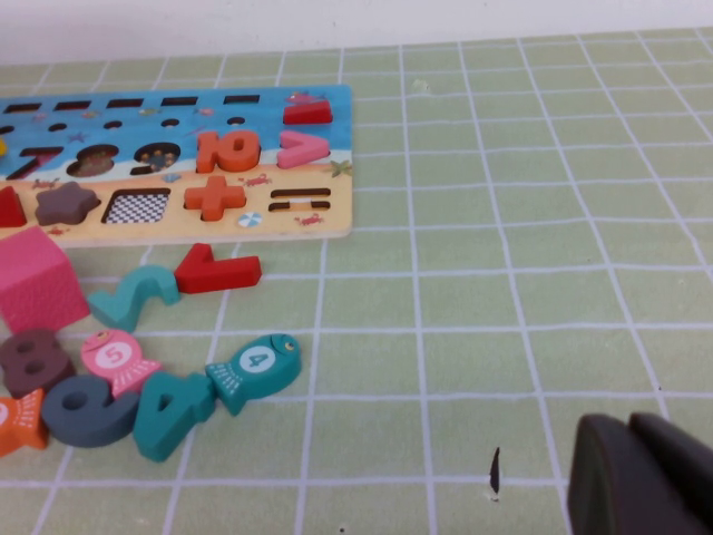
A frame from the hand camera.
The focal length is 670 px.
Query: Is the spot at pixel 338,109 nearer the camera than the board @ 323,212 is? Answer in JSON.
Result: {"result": false}
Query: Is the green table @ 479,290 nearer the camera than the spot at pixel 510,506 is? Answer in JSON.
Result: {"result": false}
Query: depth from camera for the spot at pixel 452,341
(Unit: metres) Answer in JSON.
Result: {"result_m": 0.303}
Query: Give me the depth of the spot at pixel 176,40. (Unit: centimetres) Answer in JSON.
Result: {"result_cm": 53.2}
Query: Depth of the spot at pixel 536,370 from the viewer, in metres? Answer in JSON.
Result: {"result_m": 0.290}
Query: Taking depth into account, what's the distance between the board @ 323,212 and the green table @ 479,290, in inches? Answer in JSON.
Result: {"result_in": 3.9}
